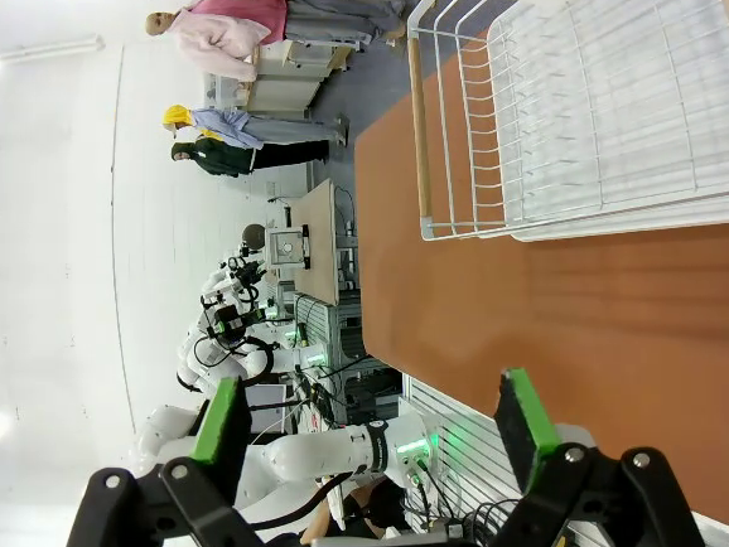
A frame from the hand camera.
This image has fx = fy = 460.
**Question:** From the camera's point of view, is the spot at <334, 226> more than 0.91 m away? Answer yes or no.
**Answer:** Yes.

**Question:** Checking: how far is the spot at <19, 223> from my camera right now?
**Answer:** Depth: 4.22 m.

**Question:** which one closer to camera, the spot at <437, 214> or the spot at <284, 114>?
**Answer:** The spot at <437, 214> is closer to the camera.

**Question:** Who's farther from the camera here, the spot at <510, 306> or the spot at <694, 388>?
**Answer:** The spot at <510, 306>, by depth.

